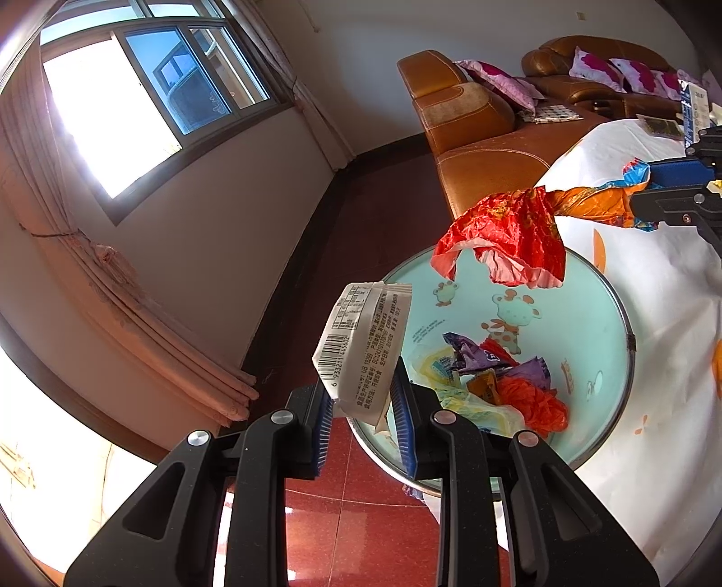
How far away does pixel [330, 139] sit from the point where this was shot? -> It's about 215.9 centimeters away.
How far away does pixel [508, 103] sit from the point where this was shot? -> It's about 102.3 centimeters away.
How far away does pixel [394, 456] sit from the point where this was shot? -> It's about 15.3 centimeters away.
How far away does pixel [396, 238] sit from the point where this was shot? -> It's about 147.1 centimeters away.
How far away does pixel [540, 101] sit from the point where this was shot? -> It's about 113.6 centimeters away.
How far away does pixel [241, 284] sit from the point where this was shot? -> It's about 118.6 centimeters away.
